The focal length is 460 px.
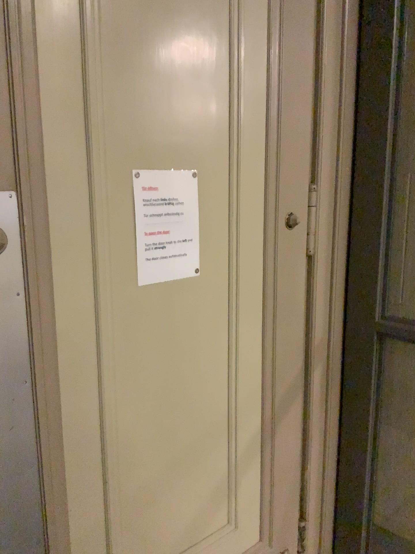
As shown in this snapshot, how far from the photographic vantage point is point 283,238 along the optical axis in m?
1.52

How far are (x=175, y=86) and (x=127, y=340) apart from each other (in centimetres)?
67

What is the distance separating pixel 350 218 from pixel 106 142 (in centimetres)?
99

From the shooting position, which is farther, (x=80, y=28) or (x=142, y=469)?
(x=142, y=469)

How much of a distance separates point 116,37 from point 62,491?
109 cm

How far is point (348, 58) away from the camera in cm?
160

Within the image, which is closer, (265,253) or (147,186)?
(147,186)

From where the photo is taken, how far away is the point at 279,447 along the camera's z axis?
166 cm

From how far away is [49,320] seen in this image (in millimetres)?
1034

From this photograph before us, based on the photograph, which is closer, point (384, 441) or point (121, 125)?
point (121, 125)

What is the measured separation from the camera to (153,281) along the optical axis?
48.1 inches

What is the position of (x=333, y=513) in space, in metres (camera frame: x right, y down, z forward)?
(0.52, 0.99, 1.88)

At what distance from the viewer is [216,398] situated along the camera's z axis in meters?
1.43

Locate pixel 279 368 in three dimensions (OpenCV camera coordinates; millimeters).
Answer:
(251, 337, 1594)

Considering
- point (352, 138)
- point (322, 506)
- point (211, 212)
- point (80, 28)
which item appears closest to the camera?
point (80, 28)

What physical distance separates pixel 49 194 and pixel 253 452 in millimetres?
1084

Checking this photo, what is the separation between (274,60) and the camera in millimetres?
1378

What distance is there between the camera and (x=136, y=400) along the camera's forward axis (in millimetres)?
1236

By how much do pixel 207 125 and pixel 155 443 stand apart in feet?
2.97

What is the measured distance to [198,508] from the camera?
1.45 m

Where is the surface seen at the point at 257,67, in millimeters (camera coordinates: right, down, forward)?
(149, -598, 1347)

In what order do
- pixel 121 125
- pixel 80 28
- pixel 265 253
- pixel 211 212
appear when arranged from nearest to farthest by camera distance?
pixel 80 28, pixel 121 125, pixel 211 212, pixel 265 253

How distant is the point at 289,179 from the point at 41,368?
0.96m
